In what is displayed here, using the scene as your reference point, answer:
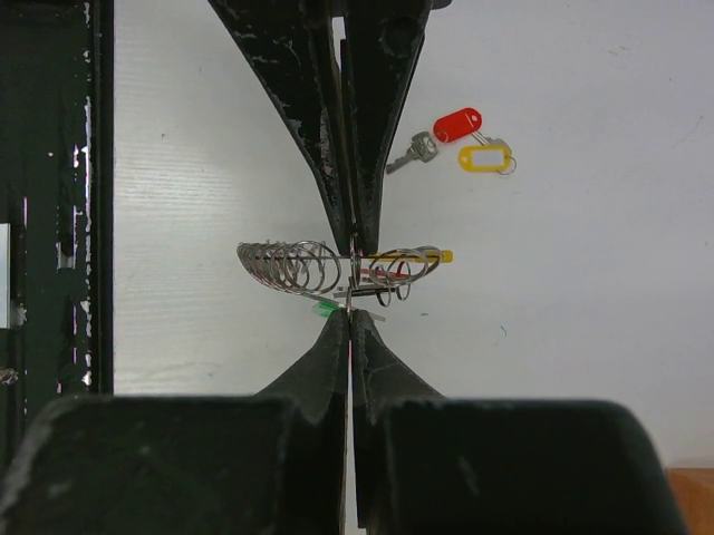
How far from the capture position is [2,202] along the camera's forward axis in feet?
0.933

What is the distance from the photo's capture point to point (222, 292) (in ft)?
1.045

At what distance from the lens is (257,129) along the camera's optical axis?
0.332 metres

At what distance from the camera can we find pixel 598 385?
1.296ft

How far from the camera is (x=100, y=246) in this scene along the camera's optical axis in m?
0.300

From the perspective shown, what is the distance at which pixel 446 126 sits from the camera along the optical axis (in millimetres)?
369

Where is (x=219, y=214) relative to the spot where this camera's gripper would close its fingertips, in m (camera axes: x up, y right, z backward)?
(0.057, -0.100, -0.172)

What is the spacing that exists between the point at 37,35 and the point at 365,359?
0.347 metres

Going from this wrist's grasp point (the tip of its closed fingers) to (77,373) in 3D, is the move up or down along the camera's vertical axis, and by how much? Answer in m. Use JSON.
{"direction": "down", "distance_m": 0.054}

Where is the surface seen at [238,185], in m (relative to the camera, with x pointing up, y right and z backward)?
(0.063, -0.089, -0.326)

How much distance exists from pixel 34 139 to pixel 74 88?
45 millimetres

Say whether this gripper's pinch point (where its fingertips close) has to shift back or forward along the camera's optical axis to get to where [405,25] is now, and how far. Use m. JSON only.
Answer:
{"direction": "back", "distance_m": 0.061}

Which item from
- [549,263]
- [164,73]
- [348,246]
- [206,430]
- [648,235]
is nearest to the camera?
[206,430]

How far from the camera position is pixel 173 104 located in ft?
1.045

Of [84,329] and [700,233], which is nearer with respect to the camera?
[84,329]

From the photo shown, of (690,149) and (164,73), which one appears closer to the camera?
(164,73)

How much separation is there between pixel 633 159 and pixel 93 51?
47.4cm

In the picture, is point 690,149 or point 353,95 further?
point 690,149

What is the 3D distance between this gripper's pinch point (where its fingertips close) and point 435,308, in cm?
22.1

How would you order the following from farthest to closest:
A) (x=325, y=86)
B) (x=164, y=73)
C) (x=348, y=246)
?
1. (x=164, y=73)
2. (x=348, y=246)
3. (x=325, y=86)

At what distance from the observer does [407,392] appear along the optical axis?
8.0cm

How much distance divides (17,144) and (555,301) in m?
0.433

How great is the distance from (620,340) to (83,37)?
507mm

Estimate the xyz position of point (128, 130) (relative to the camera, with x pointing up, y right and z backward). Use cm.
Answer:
(9.9, -16.4, -31.0)

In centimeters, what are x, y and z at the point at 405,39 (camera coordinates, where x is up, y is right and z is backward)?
(4.8, 1.0, -9.1)

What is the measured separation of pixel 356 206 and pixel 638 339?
0.396 m

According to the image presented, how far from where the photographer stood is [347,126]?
0.111 m
